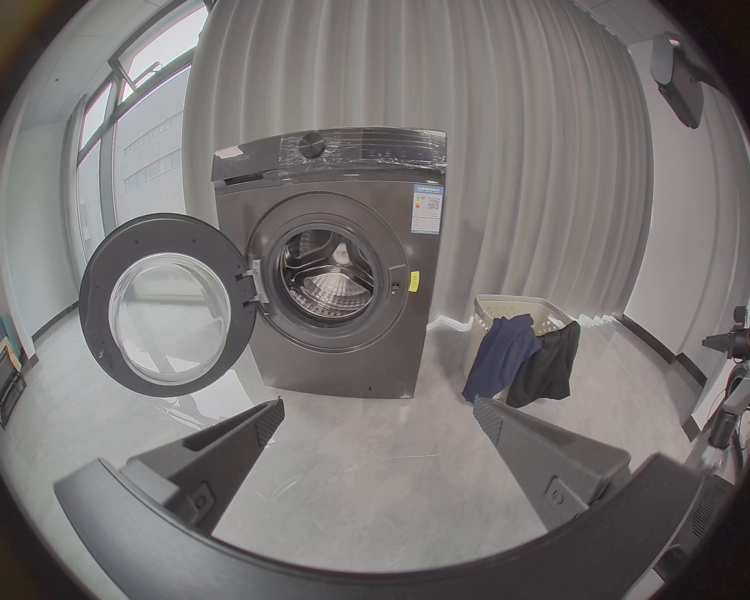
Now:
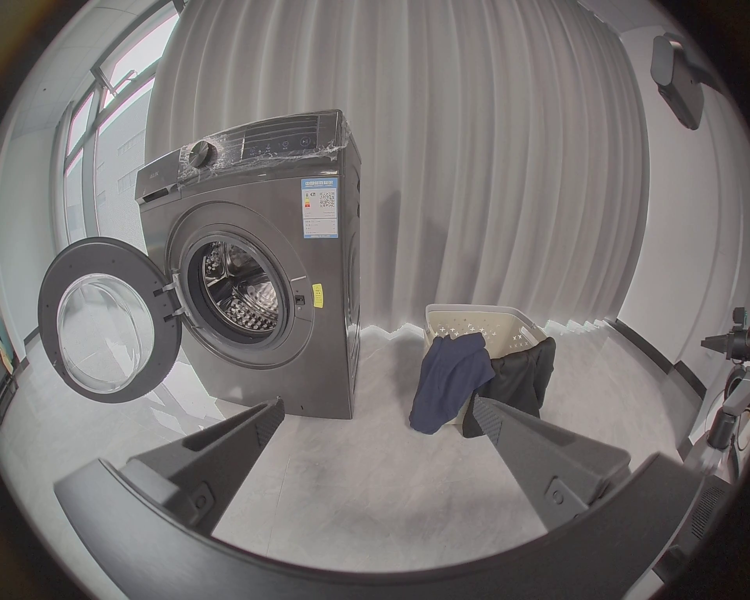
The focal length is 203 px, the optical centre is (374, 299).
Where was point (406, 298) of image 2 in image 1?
[442, 292]
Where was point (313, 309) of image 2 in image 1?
[407, 294]
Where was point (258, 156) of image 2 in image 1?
[378, 159]
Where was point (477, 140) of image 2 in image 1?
[508, 152]
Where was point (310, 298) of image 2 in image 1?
[406, 283]
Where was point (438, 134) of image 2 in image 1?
[477, 146]
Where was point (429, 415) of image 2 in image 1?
[491, 383]
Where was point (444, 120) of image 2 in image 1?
[482, 133]
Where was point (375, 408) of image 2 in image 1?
[429, 388]
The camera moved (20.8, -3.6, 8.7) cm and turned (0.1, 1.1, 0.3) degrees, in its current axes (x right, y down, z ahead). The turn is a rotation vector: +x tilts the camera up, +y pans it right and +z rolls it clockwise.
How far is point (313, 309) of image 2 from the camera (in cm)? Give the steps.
In image 1: (407, 294)
Lens distortion: small
Without the rotation = (407, 294) rotated by (-0.1, -1.1, -0.3) degrees = (403, 294)
Disparity in x = 403 − 313 = 90 px
Pixels from centre = 403 − 374 = 29 px
Depth = (focal length × move right − pixels from centre × move ahead) / disparity = (203 × 20.8 − 29 × 8.7) / 90 = (4222.4 − 252.3) / 90 = 3970.1 / 90 = 44.1 cm
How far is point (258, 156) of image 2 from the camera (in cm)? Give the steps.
In image 1: (378, 159)
Lens distortion: too large to triangulate
Depth ≈ 28.7 cm
